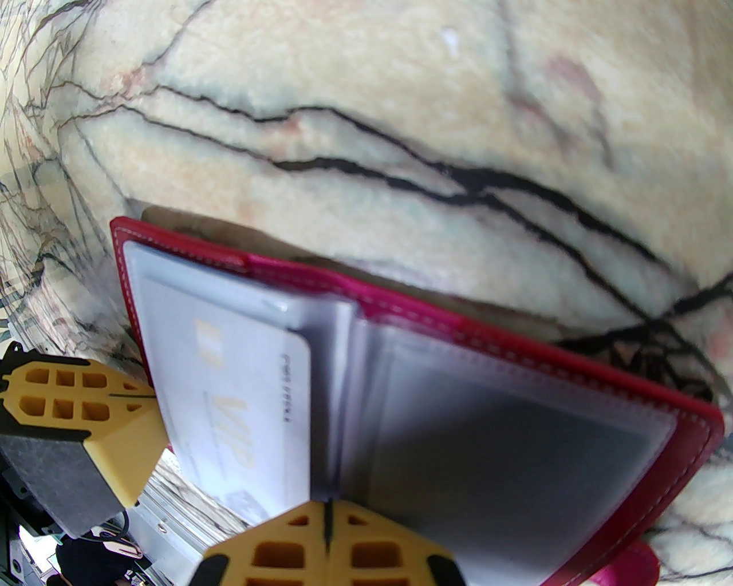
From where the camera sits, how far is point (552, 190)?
0.153 ft

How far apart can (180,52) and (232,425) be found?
0.312 ft

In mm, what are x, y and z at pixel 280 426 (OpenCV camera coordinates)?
(-11, 30, 84)

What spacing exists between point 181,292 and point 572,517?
10.7cm

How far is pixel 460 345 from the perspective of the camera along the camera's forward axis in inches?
2.57

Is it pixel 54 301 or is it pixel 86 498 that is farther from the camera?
pixel 54 301

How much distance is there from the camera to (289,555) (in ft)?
0.222

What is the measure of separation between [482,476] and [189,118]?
0.105 m

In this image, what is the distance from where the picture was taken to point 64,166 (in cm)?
12.6

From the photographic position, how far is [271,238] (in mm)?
78

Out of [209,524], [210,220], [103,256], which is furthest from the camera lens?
[209,524]

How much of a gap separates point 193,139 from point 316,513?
0.297 feet

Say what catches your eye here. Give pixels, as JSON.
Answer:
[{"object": "clear sleeves", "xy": [516, 436]}]

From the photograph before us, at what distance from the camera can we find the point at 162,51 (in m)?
0.076

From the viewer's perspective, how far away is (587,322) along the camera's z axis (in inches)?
1.96

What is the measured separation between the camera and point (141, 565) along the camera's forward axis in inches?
19.92

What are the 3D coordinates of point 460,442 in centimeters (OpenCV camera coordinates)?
(2.7, 3.0, 7.2)

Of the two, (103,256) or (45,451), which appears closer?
(45,451)
